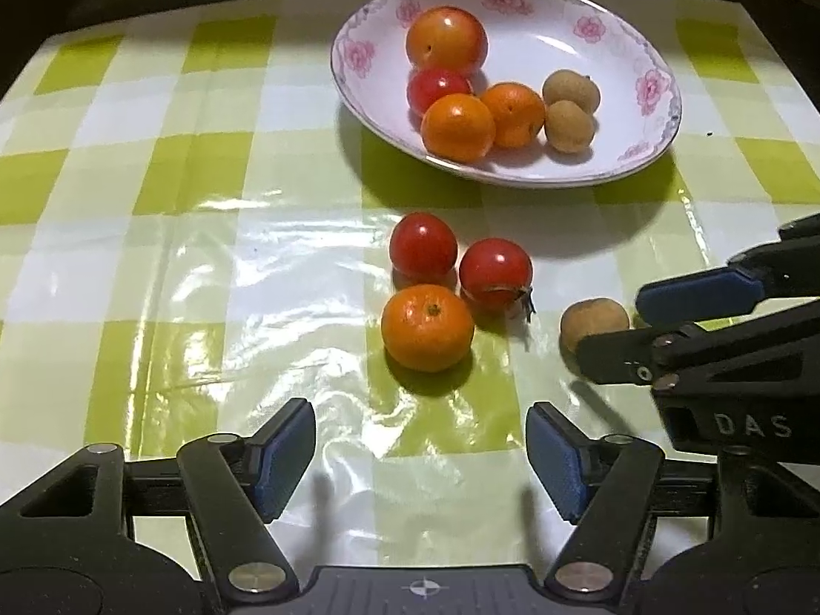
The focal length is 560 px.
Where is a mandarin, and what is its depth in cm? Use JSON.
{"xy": [427, 327], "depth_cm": 19.4}
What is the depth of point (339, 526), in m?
0.17
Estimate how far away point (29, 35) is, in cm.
32.5
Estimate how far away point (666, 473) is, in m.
0.09
